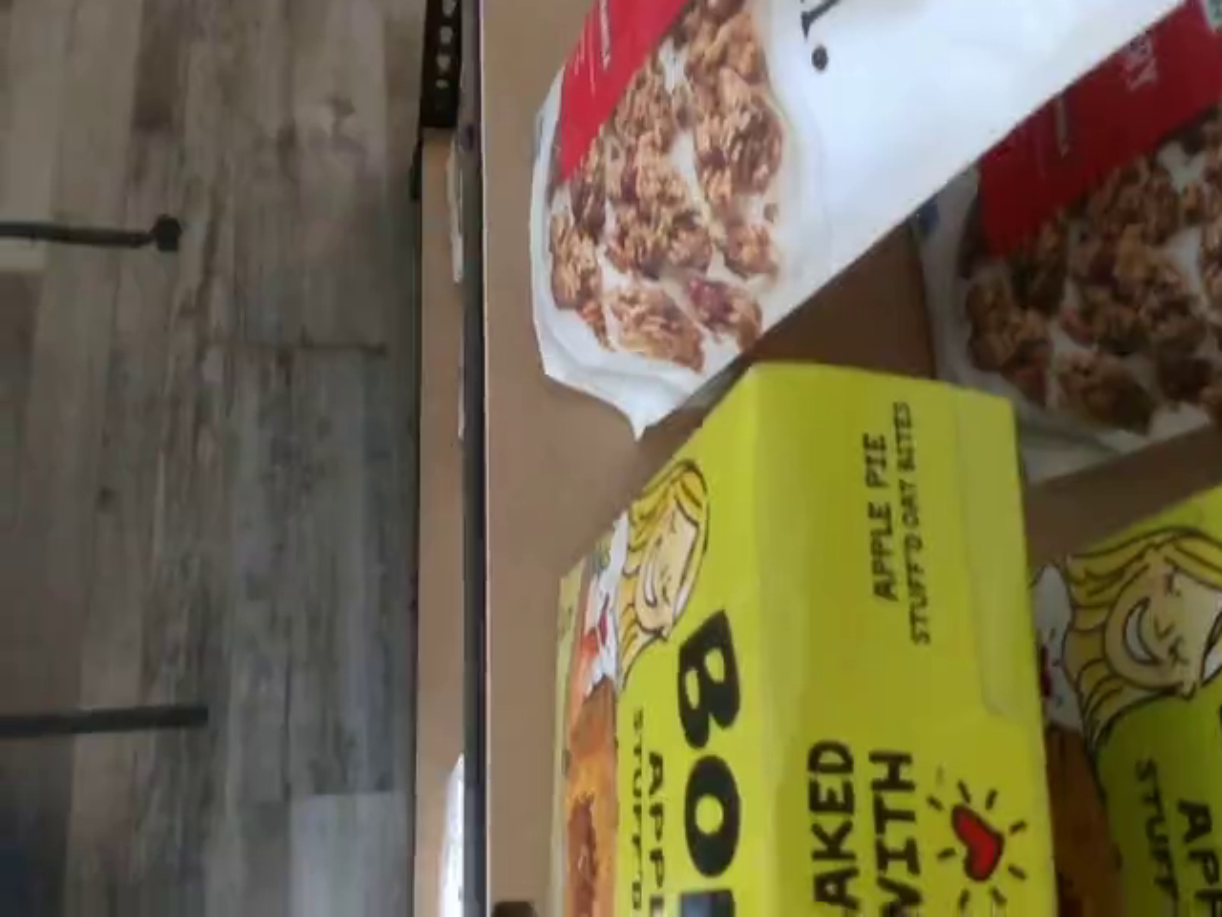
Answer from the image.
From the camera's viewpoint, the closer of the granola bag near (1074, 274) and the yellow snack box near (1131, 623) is the yellow snack box.
